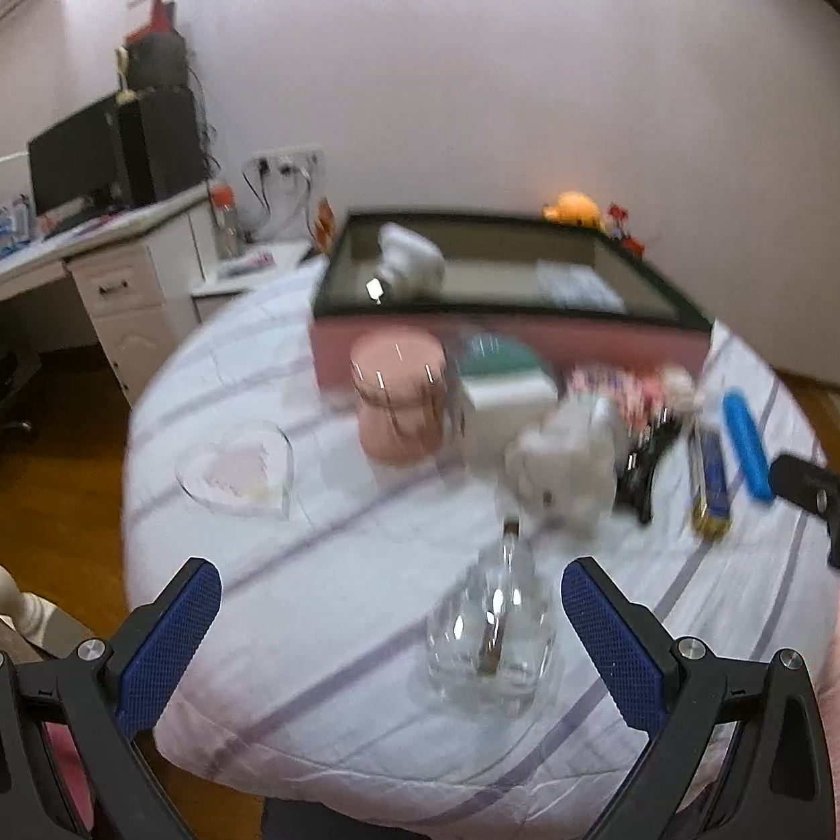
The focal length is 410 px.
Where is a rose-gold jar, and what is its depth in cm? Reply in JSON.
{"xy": [398, 368], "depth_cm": 18.6}
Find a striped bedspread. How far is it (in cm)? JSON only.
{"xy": [305, 694], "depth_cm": 12.8}
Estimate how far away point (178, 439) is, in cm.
22.4
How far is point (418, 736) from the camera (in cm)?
11.6
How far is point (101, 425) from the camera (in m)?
1.345
